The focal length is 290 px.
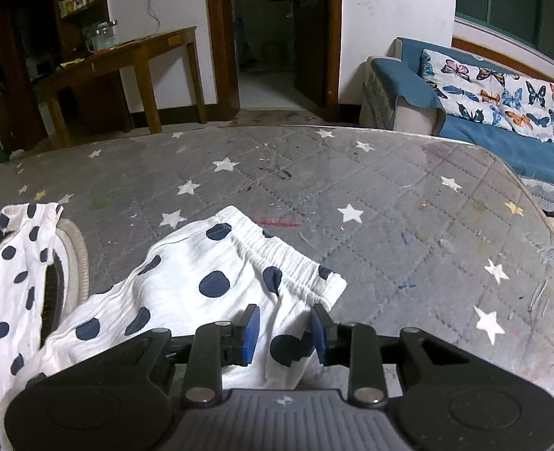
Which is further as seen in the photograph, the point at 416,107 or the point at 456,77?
the point at 456,77

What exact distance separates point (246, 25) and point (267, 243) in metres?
3.89

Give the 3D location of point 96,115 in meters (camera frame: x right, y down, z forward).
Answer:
(-1.617, -1.004, 2.056)

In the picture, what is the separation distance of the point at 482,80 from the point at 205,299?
6.603ft

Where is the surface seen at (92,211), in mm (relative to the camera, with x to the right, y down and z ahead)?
(-199, -17, 263)

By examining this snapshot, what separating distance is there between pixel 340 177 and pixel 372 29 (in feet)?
5.89

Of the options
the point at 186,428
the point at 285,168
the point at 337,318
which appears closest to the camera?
the point at 186,428

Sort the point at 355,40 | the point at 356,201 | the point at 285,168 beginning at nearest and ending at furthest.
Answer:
the point at 356,201 < the point at 285,168 < the point at 355,40

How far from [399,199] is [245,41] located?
368.9cm

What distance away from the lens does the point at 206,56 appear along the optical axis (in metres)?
1.76

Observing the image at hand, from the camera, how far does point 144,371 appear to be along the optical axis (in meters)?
0.06

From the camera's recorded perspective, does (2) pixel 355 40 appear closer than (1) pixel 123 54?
No

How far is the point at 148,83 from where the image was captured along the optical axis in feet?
3.90

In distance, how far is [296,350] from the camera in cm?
13.0

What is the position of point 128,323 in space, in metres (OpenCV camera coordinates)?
(-0.085, 0.054, 0.141)

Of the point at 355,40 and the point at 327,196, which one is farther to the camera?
the point at 355,40

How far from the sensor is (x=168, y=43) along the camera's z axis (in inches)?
50.69

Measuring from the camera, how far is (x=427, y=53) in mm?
1354

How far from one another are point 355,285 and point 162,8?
2.23 m

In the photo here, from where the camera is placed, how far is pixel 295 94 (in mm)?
2501

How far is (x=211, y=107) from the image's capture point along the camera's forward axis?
2037 millimetres

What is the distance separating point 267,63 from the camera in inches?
126.55

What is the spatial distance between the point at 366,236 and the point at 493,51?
245.8 centimetres
